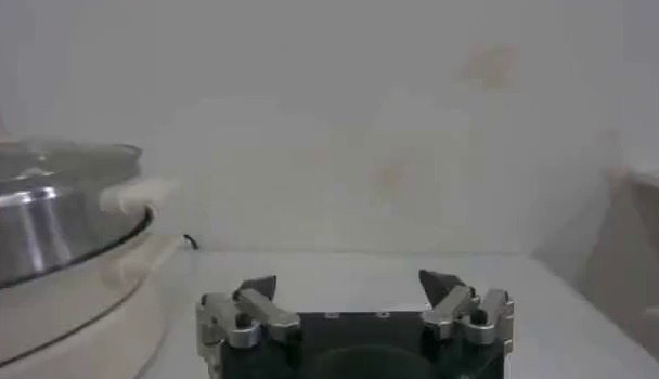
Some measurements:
Operator: Looking at this photo, would you say the spot at pixel <150, 187> is nearer to the camera than the spot at pixel <478, 28>? (Y/N)
Robot: Y
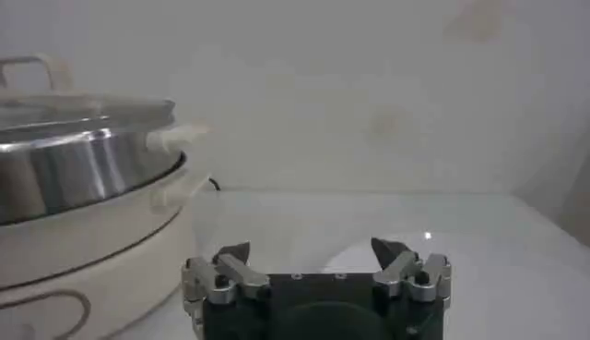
Operator: Looking at this photo, would you say the spot at pixel <194, 241> is nearer to the camera than the spot at pixel <65, 193>? (Y/N)
Robot: N
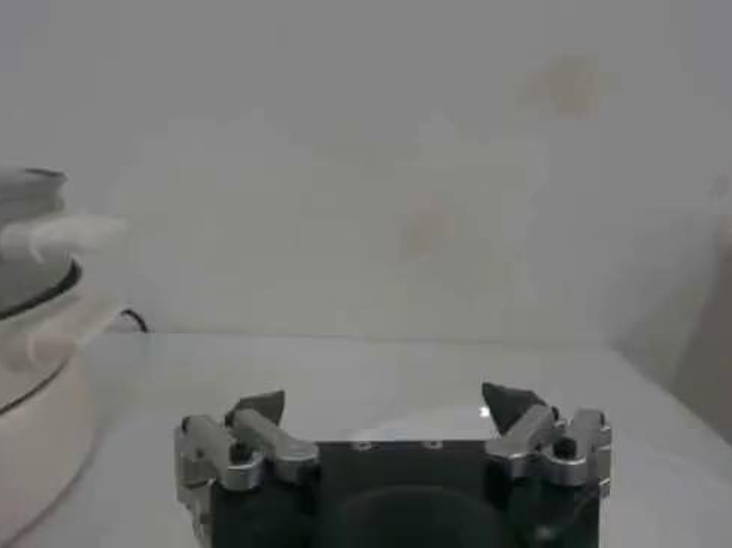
Operator: Looking at this photo, would you say the spot at pixel <26, 271> is nearer to the camera than the spot at pixel <322, 317>? (Y/N)
Robot: Y
